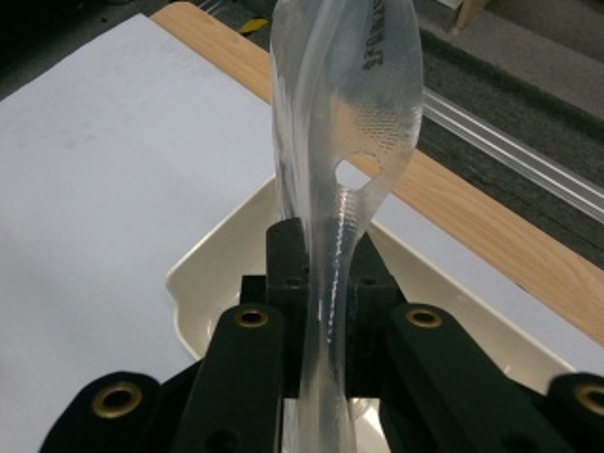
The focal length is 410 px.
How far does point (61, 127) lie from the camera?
1.422 feet

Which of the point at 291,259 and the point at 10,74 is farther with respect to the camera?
the point at 10,74

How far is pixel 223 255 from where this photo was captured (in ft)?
0.97

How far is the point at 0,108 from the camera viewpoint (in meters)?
0.45

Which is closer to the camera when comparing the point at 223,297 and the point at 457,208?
the point at 223,297

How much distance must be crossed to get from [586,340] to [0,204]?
21.00 inches

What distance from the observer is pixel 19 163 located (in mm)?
413

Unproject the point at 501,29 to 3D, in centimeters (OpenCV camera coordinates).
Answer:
(63.2, -62.8, 133.8)

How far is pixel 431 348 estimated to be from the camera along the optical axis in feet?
0.22

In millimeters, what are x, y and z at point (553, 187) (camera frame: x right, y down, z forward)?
(637, -98, 1076)

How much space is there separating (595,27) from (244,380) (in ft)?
5.53

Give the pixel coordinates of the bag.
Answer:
(344,114)

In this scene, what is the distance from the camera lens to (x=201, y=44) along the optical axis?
507 mm

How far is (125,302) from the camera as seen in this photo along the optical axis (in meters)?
0.34

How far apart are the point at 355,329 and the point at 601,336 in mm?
356

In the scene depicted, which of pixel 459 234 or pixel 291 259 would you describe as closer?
pixel 291 259

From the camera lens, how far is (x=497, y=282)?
349mm

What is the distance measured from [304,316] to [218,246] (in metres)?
0.21
